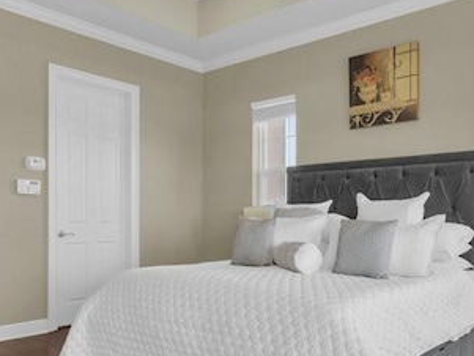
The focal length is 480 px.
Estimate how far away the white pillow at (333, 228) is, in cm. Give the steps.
Edges: (339, 214), (322, 242)
Real span ≈ 25.5 cm
Span in pixels = √((339 - 322)² + (242 - 214)²) = 33 px
Distance = focal length · real span / span in pixels = 480 · 25.5 / 33 = 370.9 cm
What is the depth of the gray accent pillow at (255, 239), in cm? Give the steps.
Edges: (252, 218), (252, 266)
Real span ≈ 33.8 cm
Span in pixels = 266 - 218 = 48 px
Distance = focal length · real span / span in pixels = 480 · 33.8 / 48 = 338.0 cm
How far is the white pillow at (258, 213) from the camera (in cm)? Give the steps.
Edges: (241, 212), (274, 212)
Real span ≈ 31.6 cm
Span in pixels = 274 - 241 = 33 px
Distance = focal length · real span / span in pixels = 480 · 31.6 / 33 = 459.6 cm
